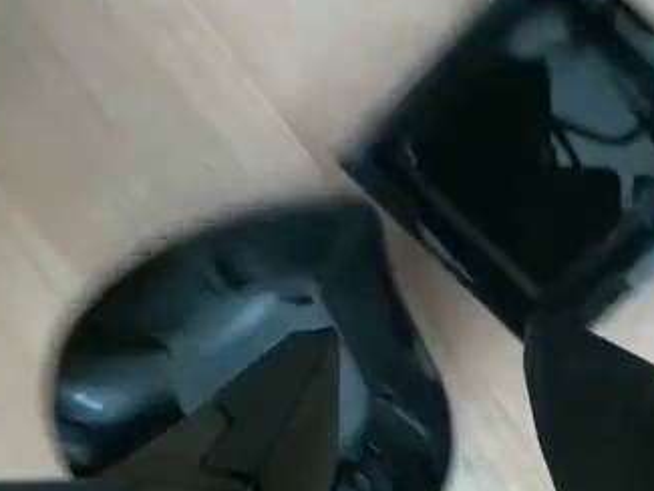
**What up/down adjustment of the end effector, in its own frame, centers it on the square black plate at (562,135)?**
up by 1.0in

